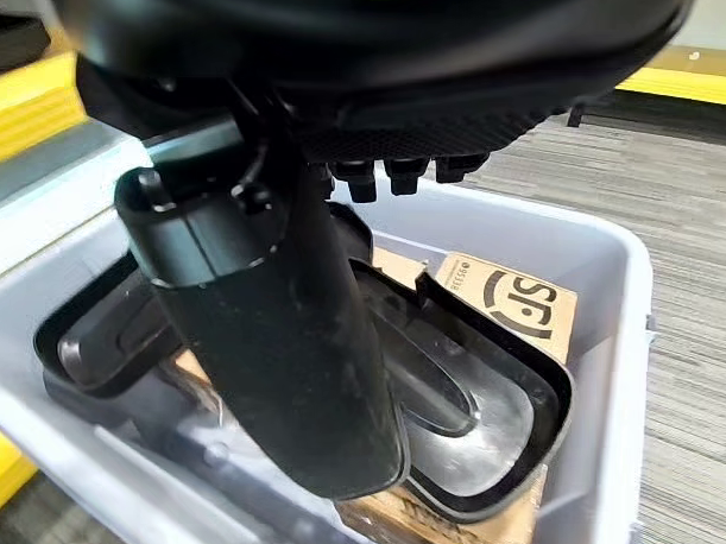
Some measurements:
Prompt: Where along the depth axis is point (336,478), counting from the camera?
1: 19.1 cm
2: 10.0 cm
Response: 2: 10.0 cm

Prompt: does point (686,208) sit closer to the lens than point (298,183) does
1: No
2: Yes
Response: 1: No

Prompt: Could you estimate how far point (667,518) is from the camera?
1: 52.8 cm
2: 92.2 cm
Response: 1: 52.8 cm

